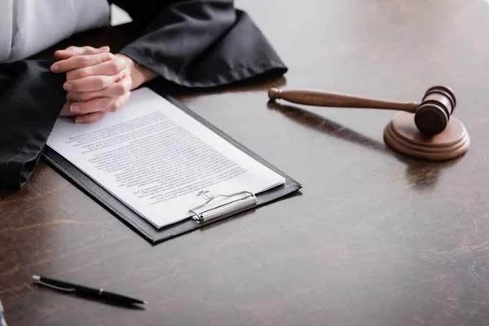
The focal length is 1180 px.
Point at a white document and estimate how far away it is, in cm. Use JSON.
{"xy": [158, 158], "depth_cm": 165.4}
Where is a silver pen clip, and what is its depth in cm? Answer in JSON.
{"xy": [52, 286], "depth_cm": 139.3}
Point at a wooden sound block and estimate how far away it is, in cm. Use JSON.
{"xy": [424, 143], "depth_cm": 170.3}
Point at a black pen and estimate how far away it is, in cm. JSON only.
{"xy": [86, 291], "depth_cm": 138.3}
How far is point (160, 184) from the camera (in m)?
1.588
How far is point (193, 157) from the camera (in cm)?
166.1
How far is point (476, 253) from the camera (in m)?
1.509
